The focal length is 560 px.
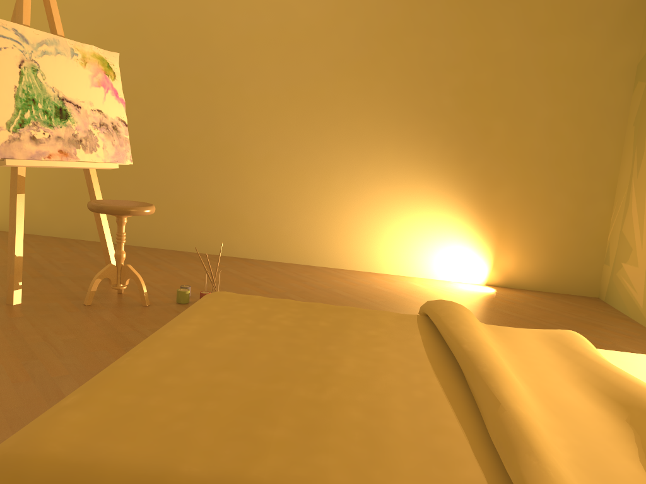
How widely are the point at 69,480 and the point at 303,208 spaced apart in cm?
389

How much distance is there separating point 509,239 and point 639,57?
5.40 feet

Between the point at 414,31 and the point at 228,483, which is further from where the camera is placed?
the point at 414,31

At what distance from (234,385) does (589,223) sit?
13.1 feet

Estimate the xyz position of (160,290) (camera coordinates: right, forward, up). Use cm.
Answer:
(-99, 342, -30)

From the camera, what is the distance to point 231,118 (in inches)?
181

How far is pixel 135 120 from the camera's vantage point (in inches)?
184

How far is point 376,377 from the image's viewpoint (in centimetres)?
122

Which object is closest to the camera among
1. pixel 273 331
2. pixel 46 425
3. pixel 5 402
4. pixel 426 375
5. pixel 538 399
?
pixel 46 425

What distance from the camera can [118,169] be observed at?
475 centimetres

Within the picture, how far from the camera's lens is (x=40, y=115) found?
3021 millimetres

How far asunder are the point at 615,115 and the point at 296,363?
156 inches

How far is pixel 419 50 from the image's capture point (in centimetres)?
435

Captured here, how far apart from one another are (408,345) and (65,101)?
264 centimetres

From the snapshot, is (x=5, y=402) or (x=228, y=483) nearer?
(x=228, y=483)

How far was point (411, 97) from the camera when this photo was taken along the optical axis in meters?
4.41

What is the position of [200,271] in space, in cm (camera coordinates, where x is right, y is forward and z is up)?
(-88, 405, -22)

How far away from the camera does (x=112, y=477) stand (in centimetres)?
79

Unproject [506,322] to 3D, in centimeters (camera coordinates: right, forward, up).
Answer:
(113, 343, -50)

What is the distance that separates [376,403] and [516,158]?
371 cm

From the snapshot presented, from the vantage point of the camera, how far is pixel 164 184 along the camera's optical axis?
15.5 feet

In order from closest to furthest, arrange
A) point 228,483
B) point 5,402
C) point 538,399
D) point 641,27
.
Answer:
point 228,483 < point 538,399 < point 5,402 < point 641,27

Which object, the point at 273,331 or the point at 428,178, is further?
the point at 428,178
